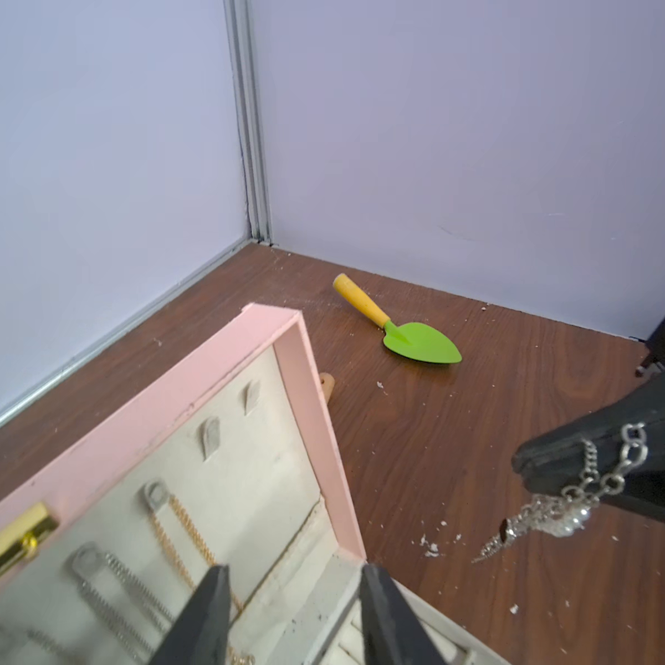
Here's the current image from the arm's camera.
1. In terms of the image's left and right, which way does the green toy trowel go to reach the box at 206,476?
left
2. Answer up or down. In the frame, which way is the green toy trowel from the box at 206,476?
up
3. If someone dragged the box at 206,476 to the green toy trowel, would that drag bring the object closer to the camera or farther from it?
farther
